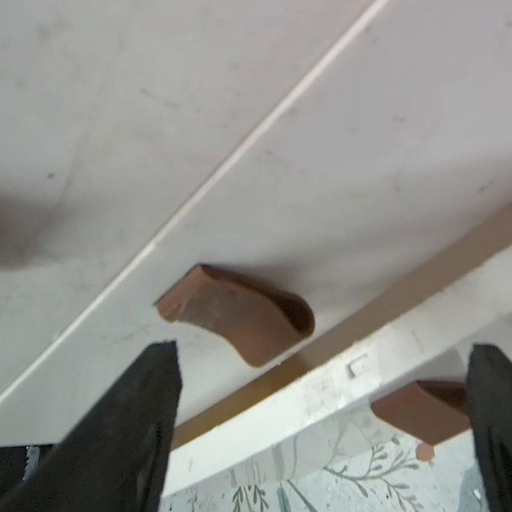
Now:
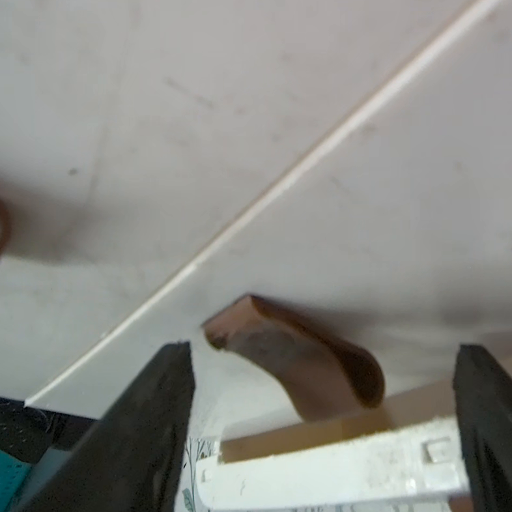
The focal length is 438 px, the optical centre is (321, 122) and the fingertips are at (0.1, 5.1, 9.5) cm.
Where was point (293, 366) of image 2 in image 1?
[238, 321]
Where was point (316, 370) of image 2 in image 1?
[259, 320]
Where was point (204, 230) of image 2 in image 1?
[162, 212]
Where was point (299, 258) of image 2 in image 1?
[243, 226]
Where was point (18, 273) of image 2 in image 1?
out of view
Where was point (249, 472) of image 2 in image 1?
[195, 449]
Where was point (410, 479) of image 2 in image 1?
[340, 396]
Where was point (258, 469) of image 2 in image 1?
[204, 443]
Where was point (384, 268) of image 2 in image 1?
[309, 221]
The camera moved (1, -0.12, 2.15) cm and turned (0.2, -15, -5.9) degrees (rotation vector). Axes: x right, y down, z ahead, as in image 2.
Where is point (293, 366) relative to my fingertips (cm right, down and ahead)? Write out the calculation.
Match in image 1: (238, 321)
Lens distortion: small
Corrected for the turn = (238, 321) rotated by (-0.2, 15, 5.9) degrees = (334, 315)
Shift in y = 315 − 366 = -51 px
Pixels from centre = 315 − 122 = 193 px
Depth = (focal length × move down − pixels from centre × move ahead) / shift = (438 × (-0.12) − 193 × 2.15) / (-51) = (-52.56 − 414.95) / (-51) = -467.51 / (-51) = 9.2 cm
Right of the camera ≈ -0.6 cm
Down from the camera ≈ 4.8 cm
Offset = (right, down, depth) − fingertips = (-0.6, 4.8, 9.2) − (0.1, 5.1, 9.5) = (-0.7, -0.3, -0.3) cm
Between the fingers? yes
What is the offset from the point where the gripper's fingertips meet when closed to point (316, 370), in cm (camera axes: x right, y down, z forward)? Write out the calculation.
Match in image 1: (259, 320)
Lens distortion: small
Corrected for the turn = (259, 320) rotated by (-0.2, 15, 5.9) degrees = (354, 319)
Shift in y = 319 − 370 = -51 px
Pixels from centre = 319 − 122 = 197 px
Depth = (focal length × move down − pixels from centre × move ahead) / shift = (438 × (-0.12) − 197 × 2.15) / (-51) = (-52.56 − 423.55) / (-51) = -476.11 / (-51) = 9.3 cm
Right of the camera ≈ -0.1 cm
Down from the camera ≈ 4.9 cm
Offset = (right, down, depth) − fingertips = (-0.1, 4.9, 9.3) − (0.1, 5.1, 9.5) = (-0.2, -0.2, -0.2) cm
Between the fingers? yes
